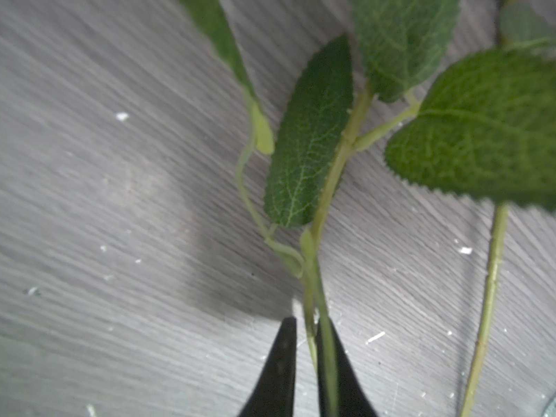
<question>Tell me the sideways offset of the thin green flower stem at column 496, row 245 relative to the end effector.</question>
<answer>right: 9.1 cm</answer>
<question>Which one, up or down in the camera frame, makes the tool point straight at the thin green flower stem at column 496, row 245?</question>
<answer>up</answer>
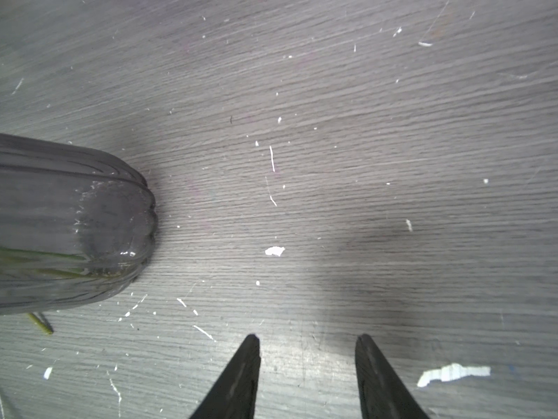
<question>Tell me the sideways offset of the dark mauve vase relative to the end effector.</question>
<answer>left: 13.0 cm</answer>
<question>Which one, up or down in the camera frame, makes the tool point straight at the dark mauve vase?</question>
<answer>up</answer>
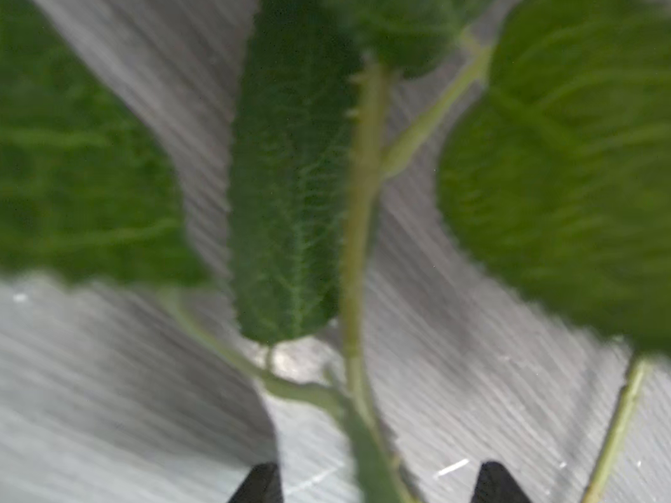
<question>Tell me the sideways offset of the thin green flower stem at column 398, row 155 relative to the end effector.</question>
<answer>right: 0.5 cm</answer>
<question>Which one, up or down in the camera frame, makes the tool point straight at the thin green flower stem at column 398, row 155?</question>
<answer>up</answer>
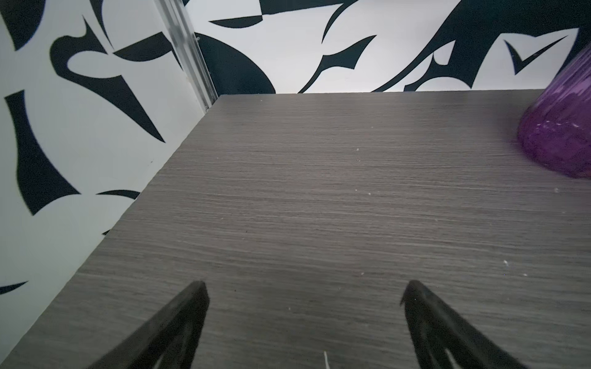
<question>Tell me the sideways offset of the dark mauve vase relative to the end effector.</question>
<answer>right: 26.3 cm</answer>
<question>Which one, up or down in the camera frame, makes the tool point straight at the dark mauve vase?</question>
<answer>up</answer>
